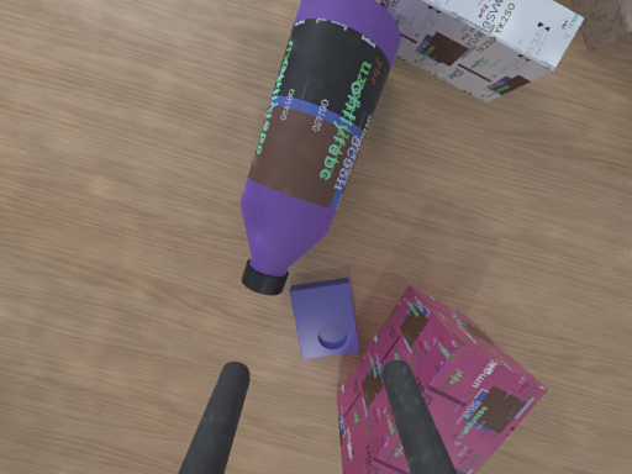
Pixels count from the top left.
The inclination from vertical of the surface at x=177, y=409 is 90°.
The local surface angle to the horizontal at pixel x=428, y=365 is 90°.
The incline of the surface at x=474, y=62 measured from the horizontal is 90°.
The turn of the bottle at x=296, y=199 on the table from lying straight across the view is 70°.
